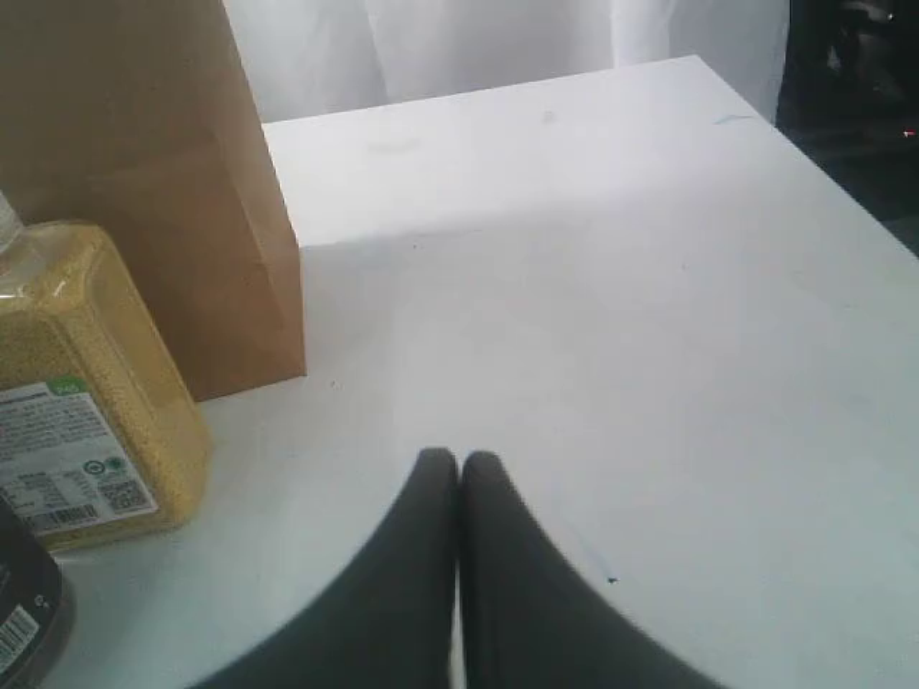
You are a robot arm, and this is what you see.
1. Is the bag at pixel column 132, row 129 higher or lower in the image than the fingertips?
In the image, the bag at pixel column 132, row 129 appears higher than the fingertips.
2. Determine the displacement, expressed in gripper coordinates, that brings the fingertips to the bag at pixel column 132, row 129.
Go 13.0 cm left, 4.1 cm up and 19.9 cm forward.
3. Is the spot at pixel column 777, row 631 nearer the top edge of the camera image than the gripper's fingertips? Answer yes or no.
No.
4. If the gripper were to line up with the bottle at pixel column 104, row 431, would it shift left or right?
From what I can see, left.
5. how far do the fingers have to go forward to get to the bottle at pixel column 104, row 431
14.5 cm along the approach axis.
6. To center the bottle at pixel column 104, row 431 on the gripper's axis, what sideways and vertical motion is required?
You'd move 13.6 cm left and 6.7 cm down.
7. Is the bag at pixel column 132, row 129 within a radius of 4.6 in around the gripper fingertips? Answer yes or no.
no
